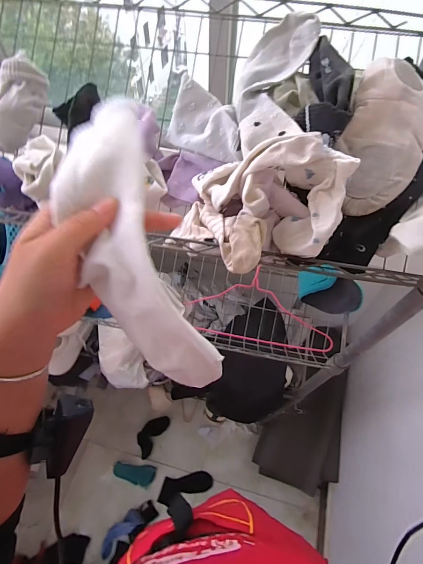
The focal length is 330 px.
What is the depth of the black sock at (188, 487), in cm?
134.2
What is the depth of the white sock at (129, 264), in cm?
25.1
